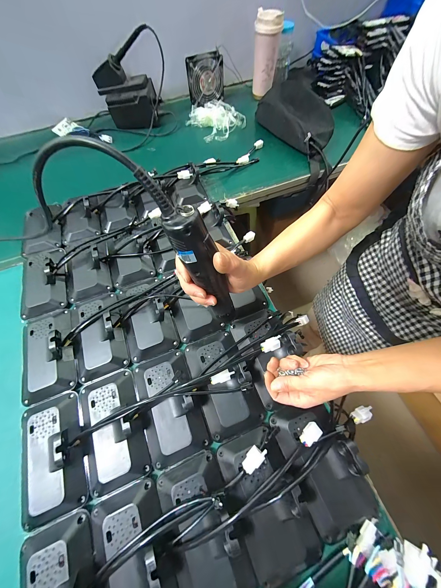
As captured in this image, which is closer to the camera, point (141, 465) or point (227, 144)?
point (141, 465)

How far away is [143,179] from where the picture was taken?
0.165 metres

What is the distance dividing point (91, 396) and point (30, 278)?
0.973 feet

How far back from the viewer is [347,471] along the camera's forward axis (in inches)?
10.99

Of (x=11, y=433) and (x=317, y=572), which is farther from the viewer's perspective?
(x=11, y=433)

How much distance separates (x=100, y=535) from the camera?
276 millimetres

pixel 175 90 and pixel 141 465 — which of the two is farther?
pixel 175 90

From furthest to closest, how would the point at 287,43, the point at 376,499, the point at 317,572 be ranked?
the point at 287,43 → the point at 376,499 → the point at 317,572

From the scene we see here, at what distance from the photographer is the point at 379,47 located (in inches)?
25.72

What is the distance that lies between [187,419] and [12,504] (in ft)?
0.965

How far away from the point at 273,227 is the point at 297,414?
37.57 inches

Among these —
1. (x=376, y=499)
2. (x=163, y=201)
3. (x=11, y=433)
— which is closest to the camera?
(x=163, y=201)

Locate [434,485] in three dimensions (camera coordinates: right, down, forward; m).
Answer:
(1.330, 1.186, 1.279)

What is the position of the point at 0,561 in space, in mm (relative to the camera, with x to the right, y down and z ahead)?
(-304, 371, 285)

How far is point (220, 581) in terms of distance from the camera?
0.811ft

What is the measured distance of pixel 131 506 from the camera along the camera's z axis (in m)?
0.280

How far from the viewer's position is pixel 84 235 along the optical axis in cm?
49.4

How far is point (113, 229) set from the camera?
20.00 inches

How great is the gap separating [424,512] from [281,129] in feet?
6.976

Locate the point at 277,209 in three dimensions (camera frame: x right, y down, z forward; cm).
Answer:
(28.8, -42.4, 103.3)

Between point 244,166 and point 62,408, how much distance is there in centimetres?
70.2

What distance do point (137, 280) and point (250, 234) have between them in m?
0.273

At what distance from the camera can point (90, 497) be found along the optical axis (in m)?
0.298
